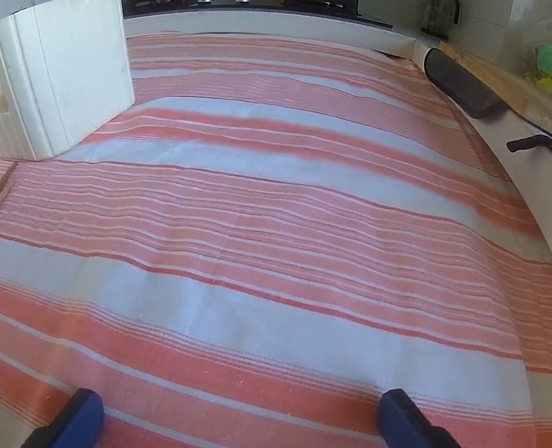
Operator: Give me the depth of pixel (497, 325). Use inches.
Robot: 5.2 in
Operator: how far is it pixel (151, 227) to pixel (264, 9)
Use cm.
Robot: 64.5 cm
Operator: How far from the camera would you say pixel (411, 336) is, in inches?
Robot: 4.9 in
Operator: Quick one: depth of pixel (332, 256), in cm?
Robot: 15.3 cm
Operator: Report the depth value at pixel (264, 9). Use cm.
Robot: 60.4 cm
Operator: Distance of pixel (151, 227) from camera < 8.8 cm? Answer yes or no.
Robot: no
